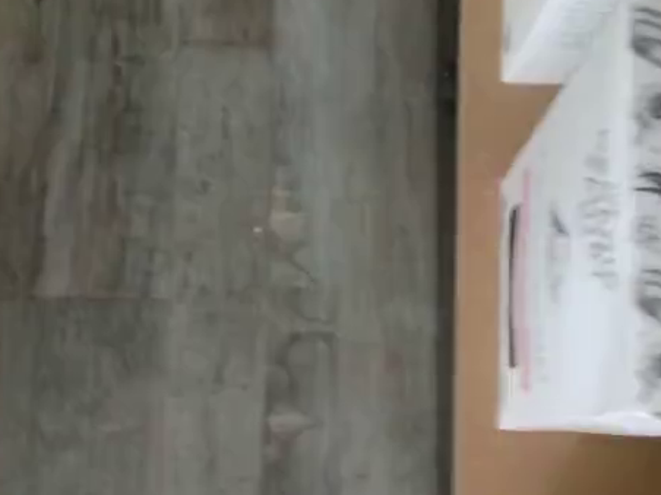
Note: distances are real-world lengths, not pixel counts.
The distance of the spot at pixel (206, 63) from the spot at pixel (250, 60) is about 2.5 centimetres.
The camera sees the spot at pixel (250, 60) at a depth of 51.7 centimetres.
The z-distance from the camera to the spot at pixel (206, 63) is 51.6 centimetres.
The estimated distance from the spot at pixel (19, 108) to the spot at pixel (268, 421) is 22.6 centimetres.
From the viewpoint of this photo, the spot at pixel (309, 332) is 48.2 centimetres away.
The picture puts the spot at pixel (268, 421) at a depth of 47.0 centimetres.
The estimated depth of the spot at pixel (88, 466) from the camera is 46.1 centimetres.
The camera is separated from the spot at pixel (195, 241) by 49.1 centimetres.
